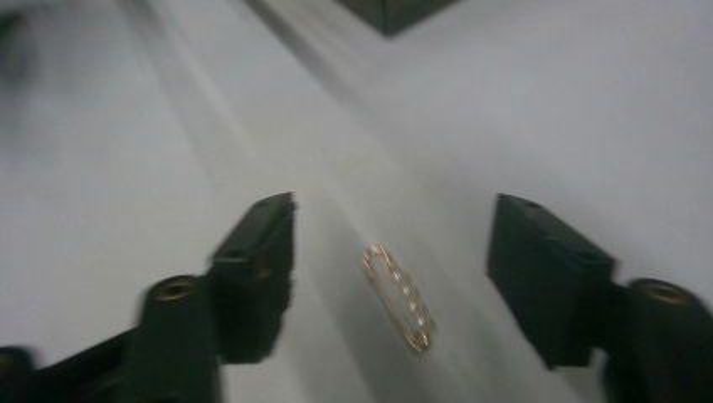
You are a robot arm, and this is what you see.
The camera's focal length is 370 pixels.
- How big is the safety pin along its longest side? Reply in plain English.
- Judging from the image, the safety pin is about 3.9 cm long.
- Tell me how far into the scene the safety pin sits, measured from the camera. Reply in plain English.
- The depth of the safety pin is 12.6 cm.
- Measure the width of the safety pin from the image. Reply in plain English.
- A gripper closing on the safety pin needs an opening of about 1.2 cm.
